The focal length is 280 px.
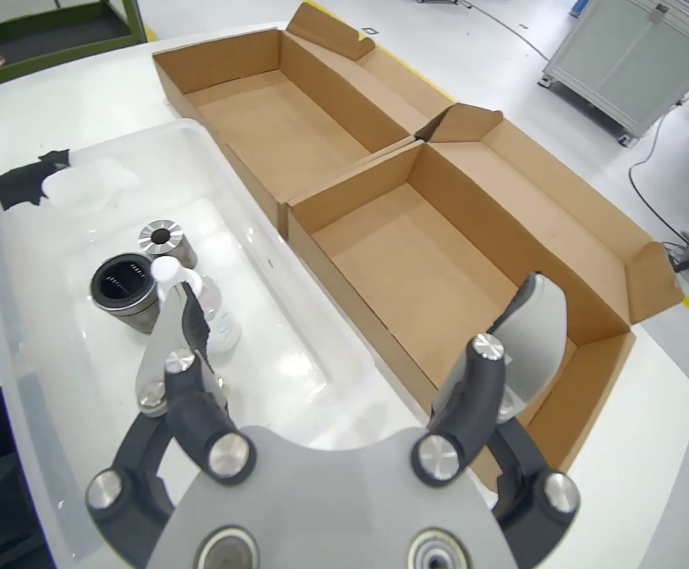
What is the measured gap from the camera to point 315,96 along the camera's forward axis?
437mm

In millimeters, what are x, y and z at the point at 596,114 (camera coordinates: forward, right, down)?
(2092, 2115, -1411)

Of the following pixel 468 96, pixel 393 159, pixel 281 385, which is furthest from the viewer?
pixel 468 96

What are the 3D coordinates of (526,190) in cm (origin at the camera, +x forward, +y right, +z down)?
(40.5, 27.4, -14.2)

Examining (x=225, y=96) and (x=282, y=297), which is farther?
(x=225, y=96)

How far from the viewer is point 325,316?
20.7 centimetres

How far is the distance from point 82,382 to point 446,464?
315 millimetres

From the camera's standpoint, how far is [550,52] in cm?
253.7

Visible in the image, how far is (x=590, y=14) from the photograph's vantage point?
1614 millimetres

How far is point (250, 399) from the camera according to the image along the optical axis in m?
0.26

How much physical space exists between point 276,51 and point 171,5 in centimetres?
230.8

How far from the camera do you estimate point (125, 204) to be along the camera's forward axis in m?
0.28

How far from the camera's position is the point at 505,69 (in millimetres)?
2143

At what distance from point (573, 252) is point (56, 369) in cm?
55.6

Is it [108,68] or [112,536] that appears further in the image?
[108,68]

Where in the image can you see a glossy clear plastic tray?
(298, 341)

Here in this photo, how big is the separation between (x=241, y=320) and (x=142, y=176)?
17.7 centimetres

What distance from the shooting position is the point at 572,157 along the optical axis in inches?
67.76
